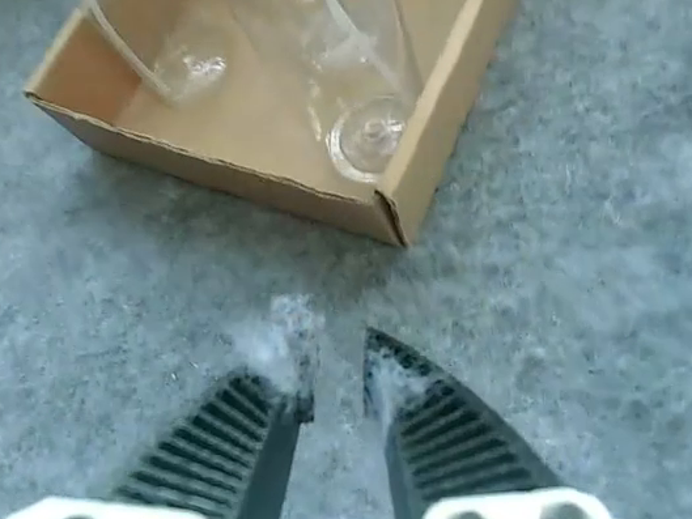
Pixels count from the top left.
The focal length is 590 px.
Q1. What's the depth to the surface at (476, 238)? Report lengths in millimeters.
A1. 187

Q2. The surface at (138, 141) or the surface at (249, 22): which one is farther away from the camera?
A2. surface at (249, 22)

Q3. Would you say the surface at (505, 285) is behind the surface at (228, 98), depth-wise, from the camera's view? Return a boolean.
A3. false

Q4. What's the range from the camera to the surface at (442, 498)? Report lengths in millimeters.
A4. 83

Q5. Give the depth of the surface at (389, 429) relative to the camera. Report lengths in millimeters.
A5. 97

